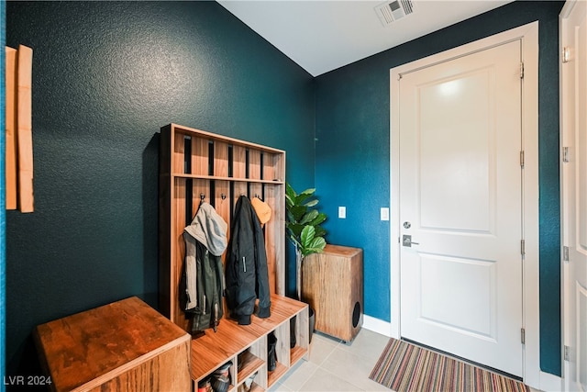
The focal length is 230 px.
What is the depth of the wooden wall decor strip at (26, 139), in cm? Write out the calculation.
Opposite edges: (24, 45), (25, 212)
Physical size: about 35.9 cm
Size in pixels = sqrt((25 - 24)^2 + (212 - 45)^2) = 167 px
Distance = focal length * physical size / size in pixels = 230 * 35.9 / 167 = 49.4 cm
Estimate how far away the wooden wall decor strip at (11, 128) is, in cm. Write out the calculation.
Opposite edges: (11, 47), (10, 210)
Physical size: about 33.9 cm
Size in pixels = sqrt((11 - 10)^2 + (210 - 47)^2) = 163 px
Distance = focal length * physical size / size in pixels = 230 * 33.9 / 163 = 47.8 cm
